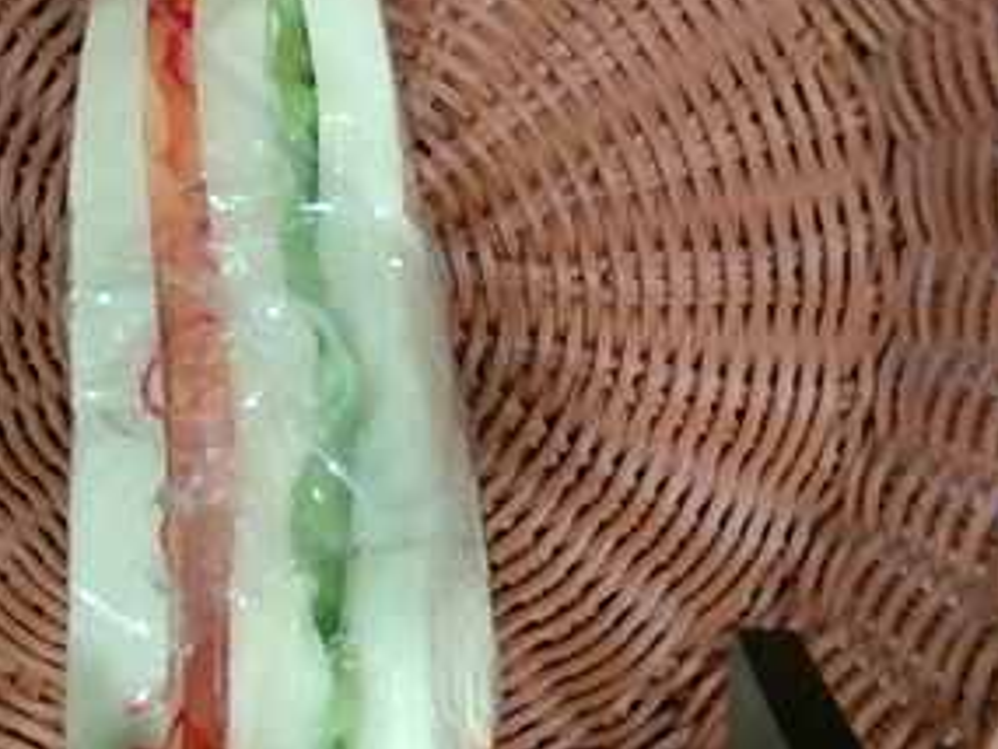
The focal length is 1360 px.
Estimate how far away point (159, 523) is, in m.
0.171
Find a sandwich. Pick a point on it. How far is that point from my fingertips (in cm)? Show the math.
Where the fingertips would meet: at (339, 649), depth ≈ 16.3 cm
Sandwich: at (264, 460), depth ≈ 17.4 cm
Ahead = object depth - fingertip depth = 17.4 - 16.3 = 1.1 cm
Right of the fingertips ≈ -1.0 cm
Down from the fingertips ≈ -2.1 cm
Total distance = √(ahead² + right² + down²) = √(1.1² + (-1.0)² + (-2.1)²) = 2.6 cm
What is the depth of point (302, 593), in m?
0.164
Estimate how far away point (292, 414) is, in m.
0.177
